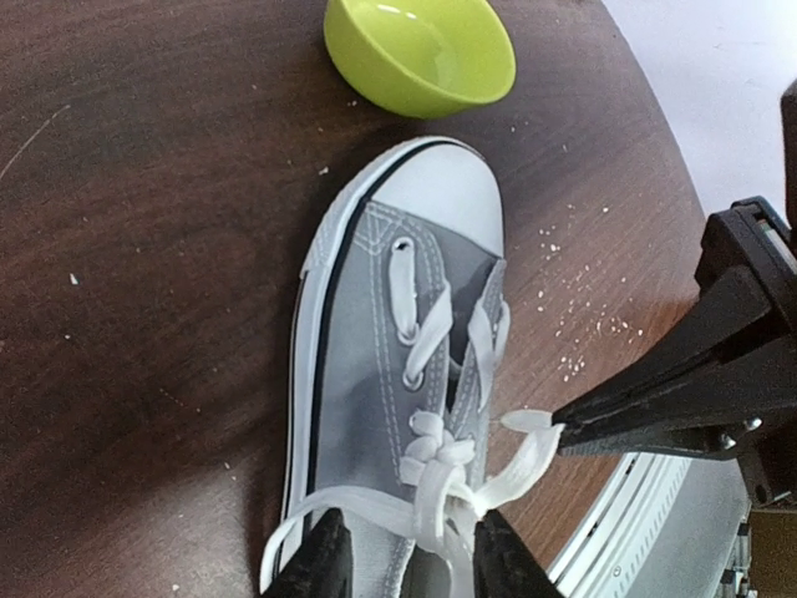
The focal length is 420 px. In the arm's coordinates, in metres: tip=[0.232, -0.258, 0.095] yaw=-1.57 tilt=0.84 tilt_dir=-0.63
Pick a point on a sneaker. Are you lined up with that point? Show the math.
Sneaker: pixel (402, 323)
Spot straight below the gripper: (333, 491)
Error right in the picture ≈ 0.021 m
Error up in the picture ≈ 0.060 m
Picture right, in the arm's axes = (cos(yaw), sin(yaw)) = (cos(-1.57), sin(-1.57)) = (0.001, -1.000)
Picture up, in the arm's axes = (-sin(yaw), cos(yaw)) = (1.000, 0.001)
Move = error right · picture right + error up · picture up = 0.021 · (0.001, -1.000) + 0.060 · (1.000, 0.001) = (0.060, -0.021) m
Target = tip + move = (0.232, -0.258) + (0.060, -0.021) = (0.292, -0.279) m
Length of the move = √(0.060² + (-0.021)²) = 0.064 m
Lined up (within 0.02 m)? 0.064 ≥ 0.02, so no
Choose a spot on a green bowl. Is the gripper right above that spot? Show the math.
Green bowl: pixel (427, 59)
Spot straight below the gripper: (333, 491)
Error right in the picture ≈ 0.050 m
Error up in the picture ≈ 0.229 m
Picture right, in the arm's axes = (cos(yaw), sin(yaw)) = (cos(-1.57), sin(-1.57)) = (0.001, -1.000)
Picture up, in the arm's axes = (-sin(yaw), cos(yaw)) = (1.000, 0.001)
Move = error right · picture right + error up · picture up = 0.050 · (0.001, -1.000) + 0.229 · (1.000, 0.001) = (0.229, -0.050) m
Target = tip + move = (0.232, -0.258) + (0.229, -0.050) = (0.461, -0.308) m
Length of the move = √(0.229² + (-0.050)²) = 0.234 m
Lined up (within 0.02 m)? 0.234 ≥ 0.02, so no
